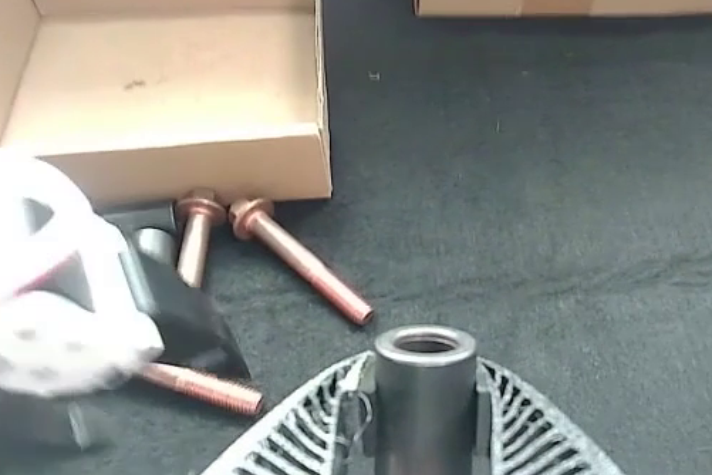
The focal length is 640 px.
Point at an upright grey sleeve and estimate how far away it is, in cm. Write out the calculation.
Pixel: (424, 433)
Edges: (374, 428), (476, 436)
Span in pixels = √((476 - 374)² + (436 - 428)²) = 102 px
True span ≈ 2.0 cm
Distance = focal length · true span / span in pixels = 640 · 2.0 / 102 = 12.5 cm
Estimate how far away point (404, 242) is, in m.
0.294
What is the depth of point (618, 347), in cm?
26.3
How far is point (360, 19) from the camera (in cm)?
39.5
